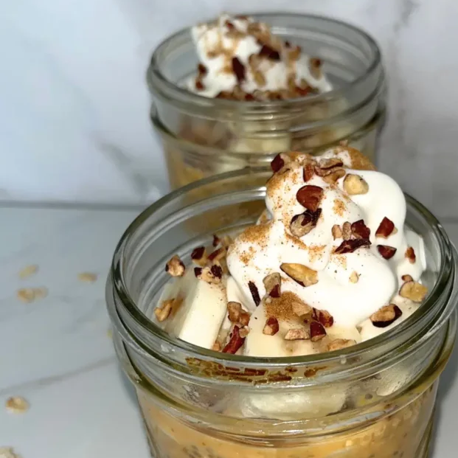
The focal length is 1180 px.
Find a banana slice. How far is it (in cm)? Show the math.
Location: (195, 309)
Edges: (188, 270), (202, 346)
Apparent size = √((202 − 188)² + (346 − 270)²) = 77 px
True size ≈ 2.0 cm
Depth = focal length × true size / apparent size = 1180 × 2.0 / 77 = 30.6 cm
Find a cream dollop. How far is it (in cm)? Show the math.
Location: (332, 241)
Edges: (244, 231), (423, 257)
Apparent size = √((423 − 244)² + (257 − 231)²) = 181 px
True size ≈ 4.7 cm
Depth = focal length × true size / apparent size = 1180 × 4.7 / 181 = 30.6 cm
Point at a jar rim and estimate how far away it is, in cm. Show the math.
Location: (333, 360)
Edges: (106, 288), (450, 311)
Apparent size = √((450 − 106)² + (311 − 288)²) = 345 px
True size ≈ 8.5 cm
Depth = focal length × true size / apparent size = 1180 × 8.5 / 345 = 29.1 cm
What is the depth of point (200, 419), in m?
0.287
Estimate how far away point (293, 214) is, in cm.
30.9
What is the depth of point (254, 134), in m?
0.398
